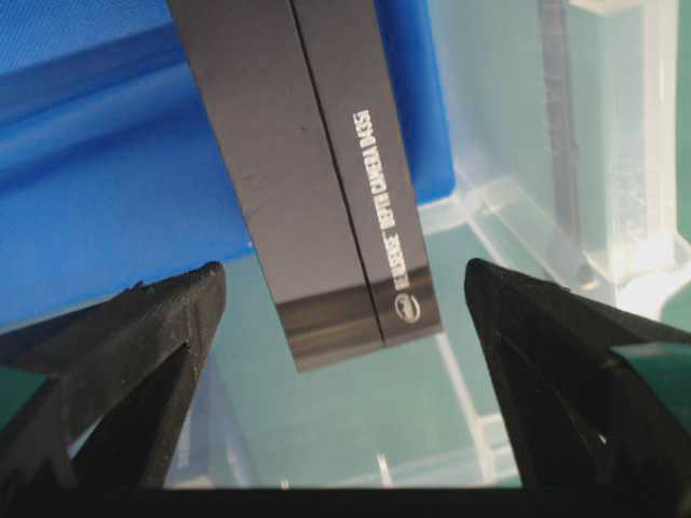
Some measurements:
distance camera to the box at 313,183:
7.9 inches
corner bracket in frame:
no
